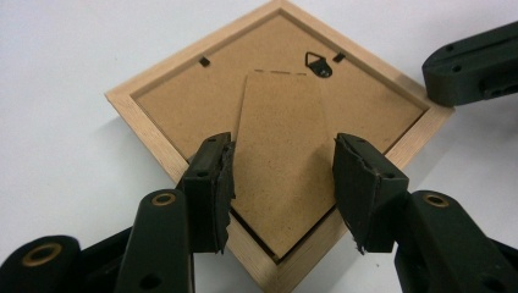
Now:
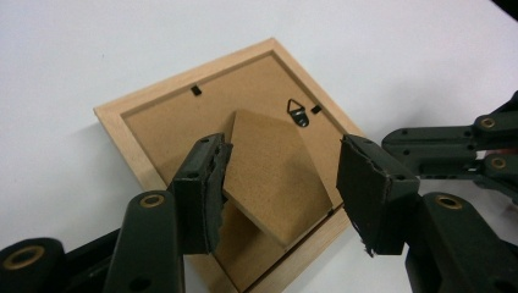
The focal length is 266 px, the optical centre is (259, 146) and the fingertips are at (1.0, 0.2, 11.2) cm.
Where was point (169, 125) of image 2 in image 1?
[180, 98]
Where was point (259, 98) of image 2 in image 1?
[272, 57]
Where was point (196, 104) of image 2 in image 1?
[205, 74]
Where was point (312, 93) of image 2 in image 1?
[331, 42]
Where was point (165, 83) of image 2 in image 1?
[171, 59]
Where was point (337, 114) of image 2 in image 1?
[365, 56]
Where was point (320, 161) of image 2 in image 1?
[352, 109]
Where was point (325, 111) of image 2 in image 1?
[350, 57]
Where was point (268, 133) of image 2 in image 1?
[283, 93]
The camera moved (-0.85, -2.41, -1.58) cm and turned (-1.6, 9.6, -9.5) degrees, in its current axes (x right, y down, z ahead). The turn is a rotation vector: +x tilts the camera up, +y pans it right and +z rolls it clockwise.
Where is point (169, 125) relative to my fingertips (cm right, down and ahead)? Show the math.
Same point in image 1: (180, 98)
Lens distortion: small
With the camera's turn undone = (180, 98) rotated by (1.6, -9.6, 9.5) degrees = (139, 70)
Disparity in y = 70 - 125 = -55 px
Pixels from centre = 70 - 146 = -76 px
Depth = (focal length * move down - pixels from centre * move ahead) / disparity = (266 * (-2.41) - (-76) * (-1.58)) / (-55) = (-641.06 - 120.08) / (-55) = -761.14 / (-55) = 13.8 cm
Right of the camera = (x - centre x) * depth / focal length = (169 - 259) * 13.8 / 266 = -4.7 cm
Down from the camera = (y - centre y) * depth / focal length = (125 - 146) * 13.8 / 266 = -1.1 cm
Offset = (right, down, depth) - fingertips = (-4.7, -1.1, 13.8) - (1.0, 0.2, 11.2) = (-5.7, -1.3, 2.6) cm
Between the fingers? no
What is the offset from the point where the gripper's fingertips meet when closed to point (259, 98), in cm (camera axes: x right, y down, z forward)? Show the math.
Same point in image 1: (272, 57)
Lens distortion: small
With the camera's turn undone = (272, 57) rotated by (1.6, -9.6, 9.5) degrees = (243, 48)
Disparity in y = 48 - 98 = -50 px
Pixels from centre = 48 - 146 = -98 px
Depth = (focal length * move down - pixels from centre * move ahead) / disparity = (266 * (-2.41) - (-98) * (-1.58)) / (-50) = (-641.06 - 154.84) / (-50) = -795.9 / (-50) = 15.9 cm
Right of the camera = (x - centre x) * depth / focal length = (259 - 259) * 15.9 / 266 = 0.0 cm
Down from the camera = (y - centre y) * depth / focal length = (98 - 146) * 15.9 / 266 = -2.9 cm
Offset = (right, down, depth) - fingertips = (0.0, -2.9, 15.9) - (1.0, 0.2, 11.2) = (-1.0, -3.1, 4.7) cm
Between the fingers? no
